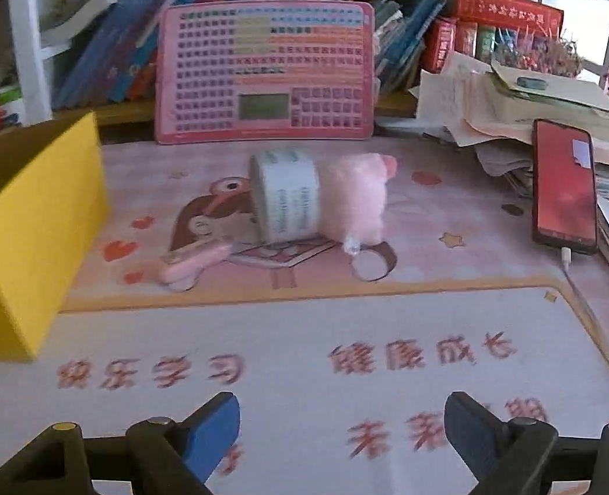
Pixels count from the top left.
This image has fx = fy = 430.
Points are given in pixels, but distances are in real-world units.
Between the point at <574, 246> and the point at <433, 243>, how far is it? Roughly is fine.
149 millimetres.
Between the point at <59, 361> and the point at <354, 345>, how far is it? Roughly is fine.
217 millimetres.
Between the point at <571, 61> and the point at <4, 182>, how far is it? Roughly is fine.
844 millimetres.
